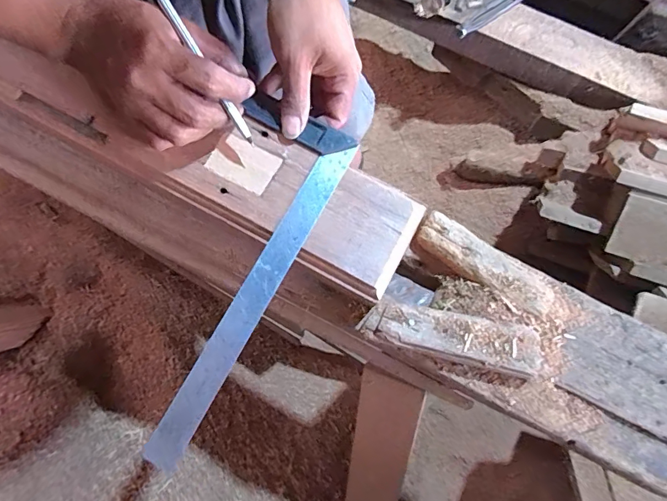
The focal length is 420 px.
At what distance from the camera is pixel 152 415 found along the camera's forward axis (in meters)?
0.77

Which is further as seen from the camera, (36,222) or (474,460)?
(36,222)

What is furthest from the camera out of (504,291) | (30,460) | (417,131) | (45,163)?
(417,131)

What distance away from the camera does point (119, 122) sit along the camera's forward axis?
1.191 ft

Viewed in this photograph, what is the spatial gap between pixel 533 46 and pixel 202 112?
92.4cm

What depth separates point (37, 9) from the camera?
316 millimetres

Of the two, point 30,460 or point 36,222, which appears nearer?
point 30,460

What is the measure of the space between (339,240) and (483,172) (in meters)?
0.84

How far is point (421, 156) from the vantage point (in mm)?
1191

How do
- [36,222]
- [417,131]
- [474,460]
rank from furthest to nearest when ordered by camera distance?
[417,131] > [36,222] > [474,460]

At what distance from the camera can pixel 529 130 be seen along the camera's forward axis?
1090 millimetres

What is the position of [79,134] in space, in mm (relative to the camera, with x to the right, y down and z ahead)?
(-224, -102, 373)

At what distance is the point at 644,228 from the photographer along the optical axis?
28.44 inches

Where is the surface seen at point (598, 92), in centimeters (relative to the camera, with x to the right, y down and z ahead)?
(60.0, -35.7, 96.0)

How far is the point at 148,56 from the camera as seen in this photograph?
1.012 ft

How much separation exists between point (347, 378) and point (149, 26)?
2.573ft

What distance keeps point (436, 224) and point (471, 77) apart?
90.9 centimetres

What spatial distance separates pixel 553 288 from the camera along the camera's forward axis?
0.40 metres

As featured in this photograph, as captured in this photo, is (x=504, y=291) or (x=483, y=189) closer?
(x=504, y=291)

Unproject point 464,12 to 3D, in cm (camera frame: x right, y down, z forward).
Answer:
(30.8, -55.7, 99.2)

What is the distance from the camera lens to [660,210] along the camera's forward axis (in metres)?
0.70

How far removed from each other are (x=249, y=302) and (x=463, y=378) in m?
0.20

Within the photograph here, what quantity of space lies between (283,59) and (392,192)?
0.14 m
